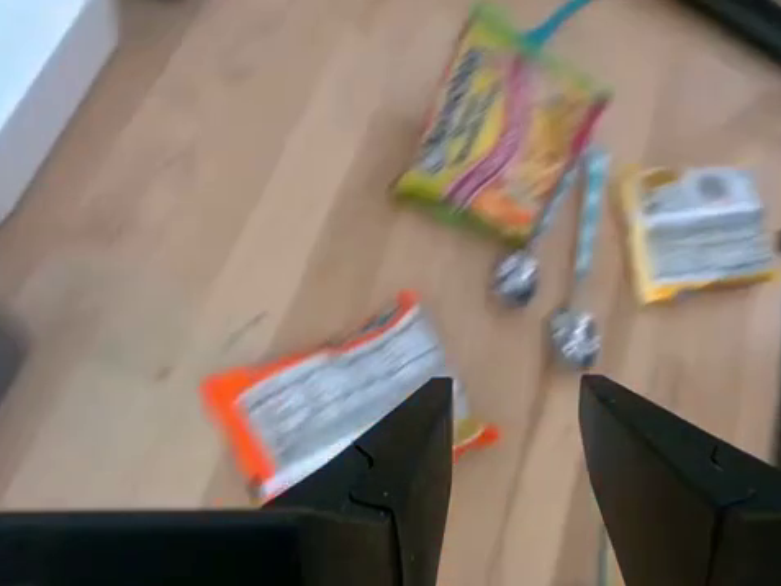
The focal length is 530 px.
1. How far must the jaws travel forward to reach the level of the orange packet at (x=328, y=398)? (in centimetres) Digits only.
17.8
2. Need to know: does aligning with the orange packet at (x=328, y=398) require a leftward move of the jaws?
yes
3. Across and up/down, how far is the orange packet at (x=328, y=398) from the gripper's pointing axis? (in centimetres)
left 9.0, down 10.6
